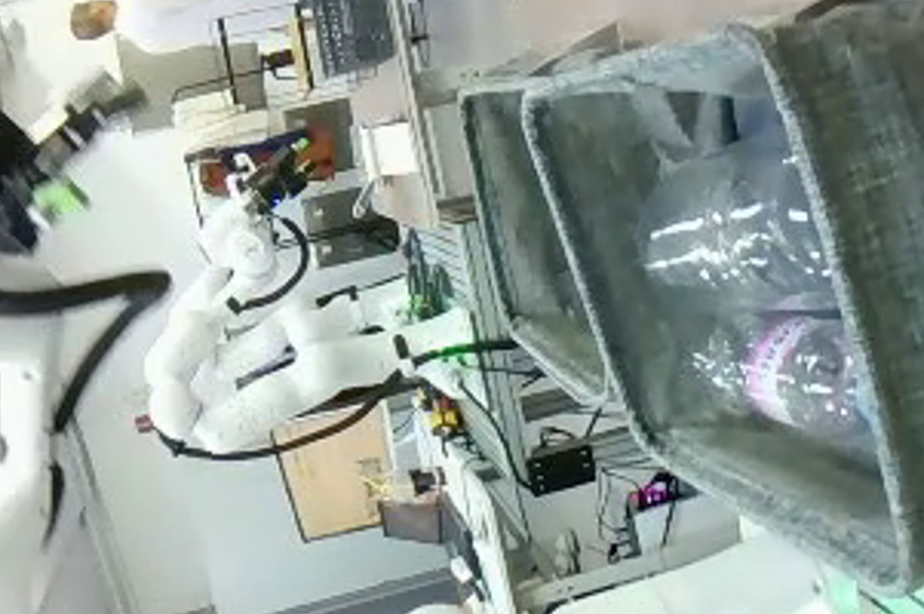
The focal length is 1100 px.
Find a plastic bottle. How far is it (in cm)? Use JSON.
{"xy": [732, 234], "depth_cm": 52.4}
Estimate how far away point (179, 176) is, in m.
5.363
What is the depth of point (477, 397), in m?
2.365
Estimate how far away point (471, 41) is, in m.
4.698
